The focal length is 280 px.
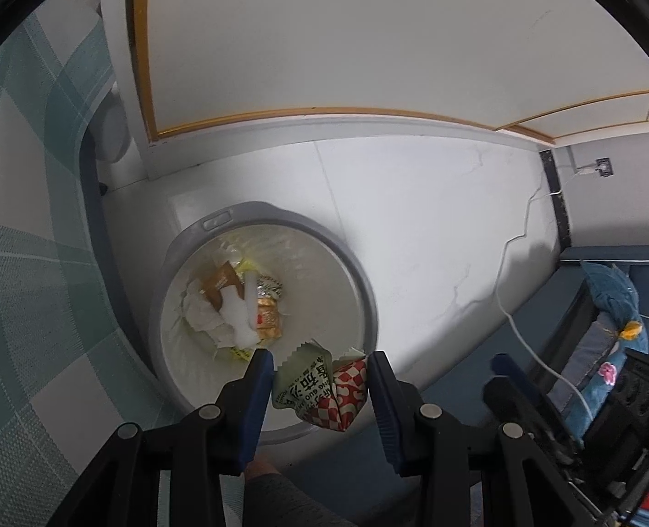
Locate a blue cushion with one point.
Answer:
[613, 299]

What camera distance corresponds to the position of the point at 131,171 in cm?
37.3

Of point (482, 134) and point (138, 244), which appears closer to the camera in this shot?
point (138, 244)

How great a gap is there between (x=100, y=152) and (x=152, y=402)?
1.085 ft

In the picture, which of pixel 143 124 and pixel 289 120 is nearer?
pixel 143 124

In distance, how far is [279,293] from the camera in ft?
1.379

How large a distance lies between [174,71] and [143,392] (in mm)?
272

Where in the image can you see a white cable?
[521, 339]

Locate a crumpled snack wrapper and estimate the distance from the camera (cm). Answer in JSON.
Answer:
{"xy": [319, 392], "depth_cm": 9.9}

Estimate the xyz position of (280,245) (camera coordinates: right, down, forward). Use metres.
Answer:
(-0.056, -0.024, 0.365)

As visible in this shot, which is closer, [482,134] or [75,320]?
[75,320]

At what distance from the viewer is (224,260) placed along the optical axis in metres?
0.394

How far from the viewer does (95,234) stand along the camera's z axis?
203 mm

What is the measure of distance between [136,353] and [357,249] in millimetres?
416

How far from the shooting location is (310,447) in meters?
0.451

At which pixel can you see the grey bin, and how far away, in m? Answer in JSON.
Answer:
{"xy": [274, 216], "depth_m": 0.235}

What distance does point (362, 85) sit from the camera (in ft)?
1.050

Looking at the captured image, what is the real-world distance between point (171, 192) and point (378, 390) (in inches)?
17.56

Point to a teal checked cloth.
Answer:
(21, 262)

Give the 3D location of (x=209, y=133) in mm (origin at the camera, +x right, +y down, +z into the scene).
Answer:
(-147, -173, 319)

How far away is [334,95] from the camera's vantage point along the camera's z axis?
1.107 feet

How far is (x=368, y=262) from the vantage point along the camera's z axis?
0.546 metres
